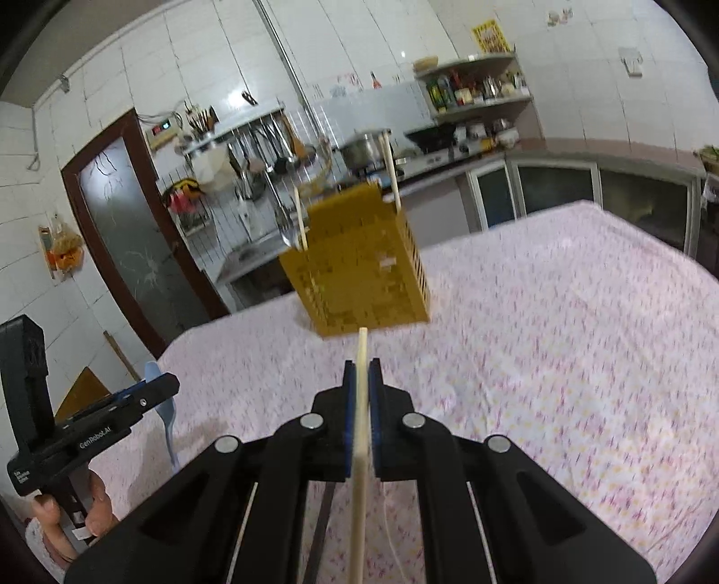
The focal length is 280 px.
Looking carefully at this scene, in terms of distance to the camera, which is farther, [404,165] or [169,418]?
[404,165]

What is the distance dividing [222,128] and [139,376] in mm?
1631

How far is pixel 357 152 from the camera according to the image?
115.0 centimetres

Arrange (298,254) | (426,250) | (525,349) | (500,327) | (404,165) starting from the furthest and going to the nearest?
(404,165) → (426,250) → (298,254) → (500,327) → (525,349)

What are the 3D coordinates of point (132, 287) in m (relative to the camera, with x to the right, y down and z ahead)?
(-1.379, -0.044, 1.252)

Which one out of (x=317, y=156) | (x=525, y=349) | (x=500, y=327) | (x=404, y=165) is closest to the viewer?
(x=525, y=349)

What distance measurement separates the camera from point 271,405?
0.289 m

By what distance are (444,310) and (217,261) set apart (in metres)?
1.432

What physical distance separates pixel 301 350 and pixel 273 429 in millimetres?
128

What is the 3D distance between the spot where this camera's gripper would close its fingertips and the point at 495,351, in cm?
16.7

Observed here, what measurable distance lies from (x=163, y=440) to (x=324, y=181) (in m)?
1.445

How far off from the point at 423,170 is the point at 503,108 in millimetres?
1101

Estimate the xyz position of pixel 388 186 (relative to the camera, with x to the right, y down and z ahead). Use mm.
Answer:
(114, -451, 1089)

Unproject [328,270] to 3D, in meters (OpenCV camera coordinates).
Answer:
(-0.037, -0.029, 0.317)

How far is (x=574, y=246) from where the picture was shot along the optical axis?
0.309 m

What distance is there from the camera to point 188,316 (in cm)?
145.5

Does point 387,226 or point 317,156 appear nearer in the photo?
point 387,226

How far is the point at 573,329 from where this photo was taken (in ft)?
0.683

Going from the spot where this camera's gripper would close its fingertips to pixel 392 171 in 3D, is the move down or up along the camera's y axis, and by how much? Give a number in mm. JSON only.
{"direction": "up", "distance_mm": 182}

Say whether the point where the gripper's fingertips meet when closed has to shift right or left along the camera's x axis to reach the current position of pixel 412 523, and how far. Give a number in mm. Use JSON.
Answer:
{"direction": "right", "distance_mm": 34}

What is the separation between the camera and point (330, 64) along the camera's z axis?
1233 mm

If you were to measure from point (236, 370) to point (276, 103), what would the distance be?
1.433 m

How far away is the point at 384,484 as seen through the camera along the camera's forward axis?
17.0 centimetres

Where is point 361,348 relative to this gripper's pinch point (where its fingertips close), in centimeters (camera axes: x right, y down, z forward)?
(-0.1, -1.1, 0.2)

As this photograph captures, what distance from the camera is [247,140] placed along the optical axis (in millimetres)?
1209

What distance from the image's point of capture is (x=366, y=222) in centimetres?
35.2

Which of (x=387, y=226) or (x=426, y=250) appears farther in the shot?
(x=426, y=250)
